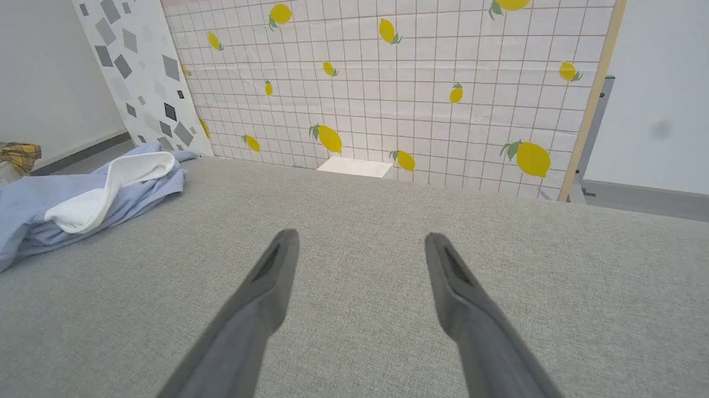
Of the garment at (12,219) and the surface at (140,354), which has the smaller depth?
=> The surface at (140,354) is nearer.
Depth-wise, which is further back, the surface at (671,327) or the surface at (441,3)?
=> The surface at (441,3) lies farther out.
How far back from the lens is the surface at (254,131)?
=> Its depth is about 1173 mm.
the depth at the surface at (442,295)?
=> The camera is 86 mm from the surface at (442,295).
Between the surface at (32,201) and the surface at (437,88), which is nearer the lens?
=> Should be the surface at (32,201).
